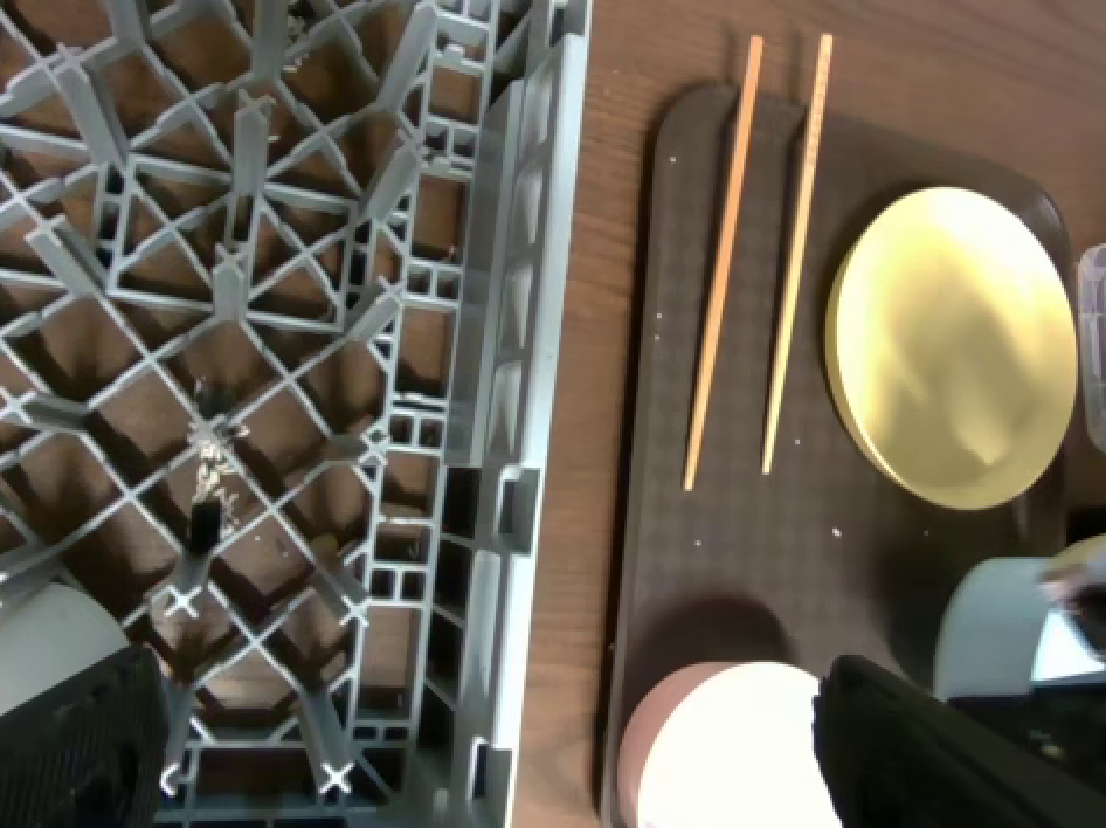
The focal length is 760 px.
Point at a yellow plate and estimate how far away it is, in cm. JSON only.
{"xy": [948, 314], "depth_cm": 44.9}
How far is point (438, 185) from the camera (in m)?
0.35
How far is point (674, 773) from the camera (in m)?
0.37
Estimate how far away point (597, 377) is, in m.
0.38
